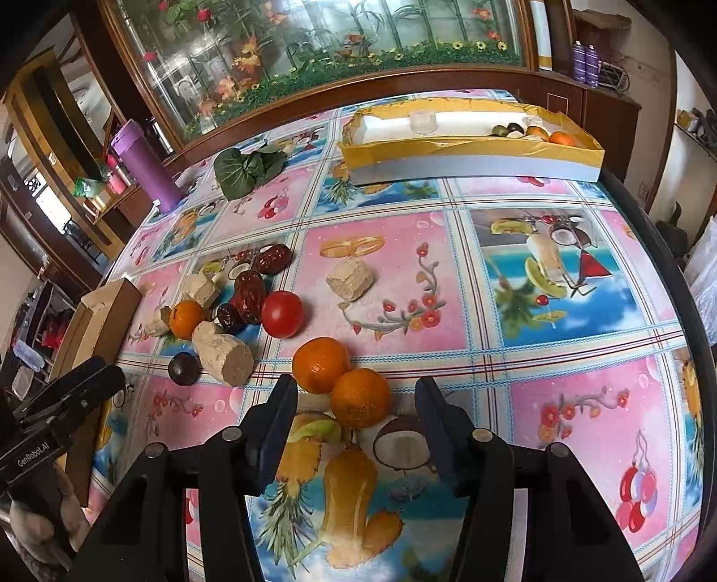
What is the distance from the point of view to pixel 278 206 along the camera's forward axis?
0.293 meters

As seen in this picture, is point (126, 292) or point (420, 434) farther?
point (126, 292)

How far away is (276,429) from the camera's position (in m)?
0.081

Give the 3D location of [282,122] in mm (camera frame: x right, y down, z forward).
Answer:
(-328, -853, 1016)

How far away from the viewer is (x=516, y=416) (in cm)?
11.9

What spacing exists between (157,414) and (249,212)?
249 mm

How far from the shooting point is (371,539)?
10.3 centimetres

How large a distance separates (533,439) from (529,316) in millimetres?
75

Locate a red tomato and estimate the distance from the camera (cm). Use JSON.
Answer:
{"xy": [282, 313], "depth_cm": 17.1}

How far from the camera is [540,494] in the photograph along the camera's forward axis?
0.048 m

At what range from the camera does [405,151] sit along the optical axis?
219 millimetres

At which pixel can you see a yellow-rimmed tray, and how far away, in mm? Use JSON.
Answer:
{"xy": [470, 147], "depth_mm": 204}

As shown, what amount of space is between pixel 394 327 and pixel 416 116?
30.6 centimetres

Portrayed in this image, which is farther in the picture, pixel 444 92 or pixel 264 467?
pixel 444 92

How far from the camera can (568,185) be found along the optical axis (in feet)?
0.654

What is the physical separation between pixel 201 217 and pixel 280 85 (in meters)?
1.047

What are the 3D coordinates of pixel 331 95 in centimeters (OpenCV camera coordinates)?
(-9.7, -90.8, 90.6)

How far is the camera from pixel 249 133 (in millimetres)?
1047

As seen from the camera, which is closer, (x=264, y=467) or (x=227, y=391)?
(x=264, y=467)
